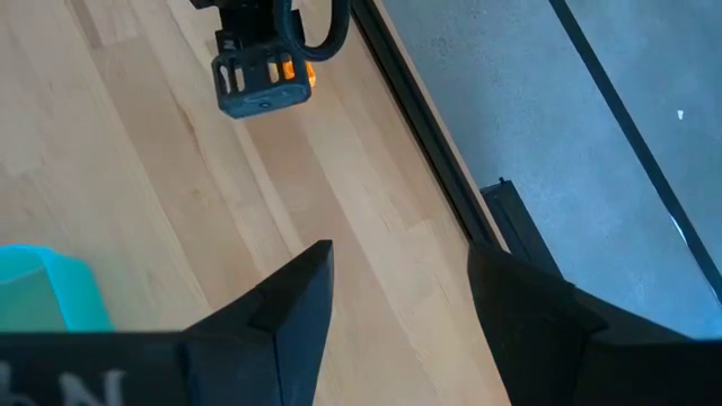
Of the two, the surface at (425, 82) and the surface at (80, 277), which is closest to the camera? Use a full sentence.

Comparing the surface at (425, 82) with the surface at (80, 277), the nearer to the camera is the surface at (80, 277).

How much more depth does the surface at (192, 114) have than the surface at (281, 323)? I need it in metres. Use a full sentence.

The surface at (192, 114) sits deeper in the scene than the surface at (281, 323), by 0.267 meters.

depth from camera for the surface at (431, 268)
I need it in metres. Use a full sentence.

The surface at (431, 268) sits 0.358 meters from the camera.

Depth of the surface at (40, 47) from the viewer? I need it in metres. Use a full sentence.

Looking through the camera, the surface at (40, 47) is about 0.315 meters away.

